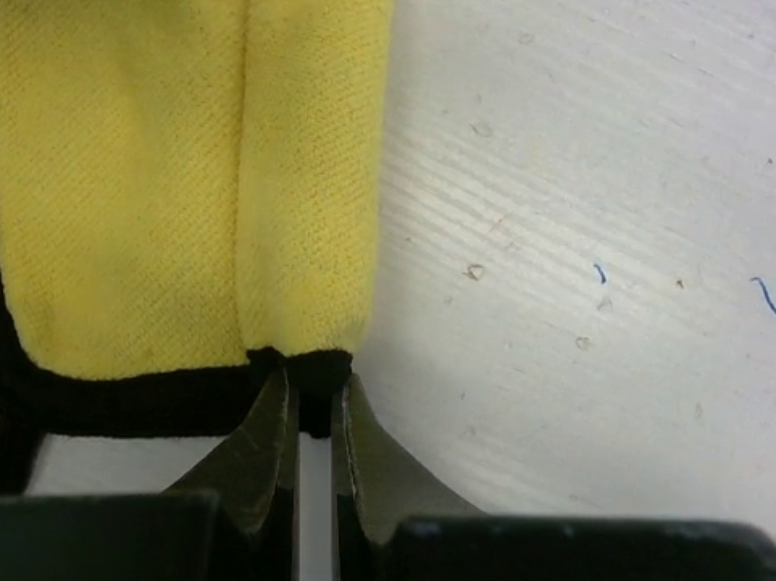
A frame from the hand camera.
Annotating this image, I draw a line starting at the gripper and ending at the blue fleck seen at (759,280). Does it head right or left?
Right
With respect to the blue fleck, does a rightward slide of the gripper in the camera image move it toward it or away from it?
Toward it
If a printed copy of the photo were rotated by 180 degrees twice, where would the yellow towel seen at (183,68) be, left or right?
Left
